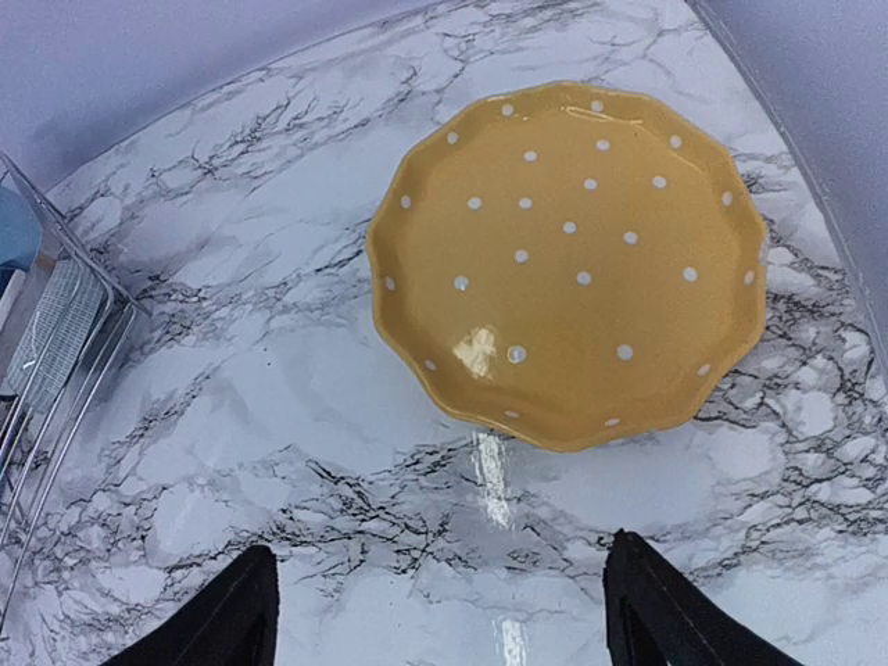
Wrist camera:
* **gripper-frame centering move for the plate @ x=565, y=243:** 64 mm to the right, then 27 mm up
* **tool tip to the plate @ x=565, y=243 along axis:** 157 mm
